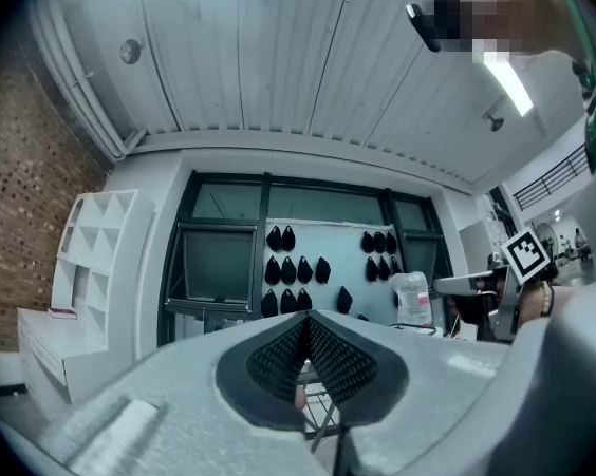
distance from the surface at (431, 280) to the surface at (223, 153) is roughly 10.6 ft
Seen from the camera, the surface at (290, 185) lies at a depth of 6.5 ft.
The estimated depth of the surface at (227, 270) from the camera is 5.4 ft.
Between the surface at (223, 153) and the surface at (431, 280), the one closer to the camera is the surface at (223, 153).
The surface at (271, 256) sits 5.3 ft from the camera.
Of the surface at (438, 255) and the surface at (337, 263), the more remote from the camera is the surface at (438, 255).
